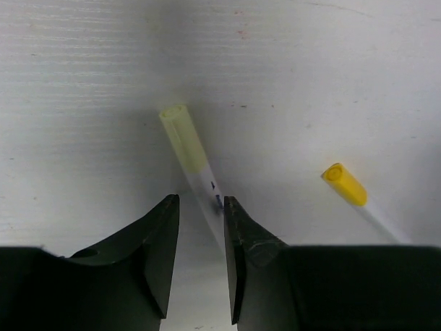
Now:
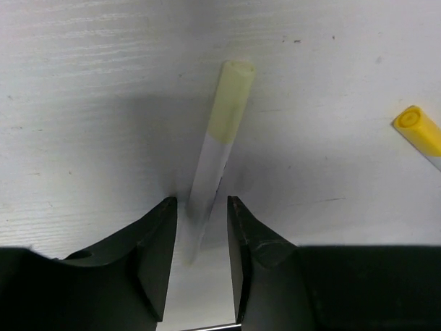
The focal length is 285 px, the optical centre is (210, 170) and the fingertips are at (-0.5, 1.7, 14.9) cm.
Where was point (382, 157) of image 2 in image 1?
[316, 203]
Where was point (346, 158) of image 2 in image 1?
[287, 202]
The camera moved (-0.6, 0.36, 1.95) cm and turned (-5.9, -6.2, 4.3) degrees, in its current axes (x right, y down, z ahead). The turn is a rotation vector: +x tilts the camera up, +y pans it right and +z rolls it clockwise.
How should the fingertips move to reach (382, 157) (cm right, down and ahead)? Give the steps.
Match in image 1: (316, 203)
Lens distortion: small
Corrected for the turn = (316, 203) rotated by (5.9, 6.2, -4.3) degrees = (353, 165)
Disparity in x = 353 − 382 = -29 px
Pixels from centre = 353 − 210 = 143 px
Depth = (focal length × move right − pixels from centre × move ahead) ÷ disparity = (285 × (-0.6) − 143 × 1.95) ÷ (-29) = (-171 − 278.85) ÷ (-29) = -449.85 ÷ (-29) = 15.5 cm
Right of the camera = (x − centre x) × depth ÷ focal length = (382 − 210) × 15.5 ÷ 285 = 9.4 cm
Down from the camera = (y − centre y) × depth ÷ focal length = (157 − 170) × 15.5 ÷ 285 = -0.7 cm
From the fingertips = (right, down, depth) − fingertips = (9.4, -0.7, 15.5) − (-0.5, 1.7, 14.9) = (9.9, -2.4, 0.6) cm
Between the fingers? no
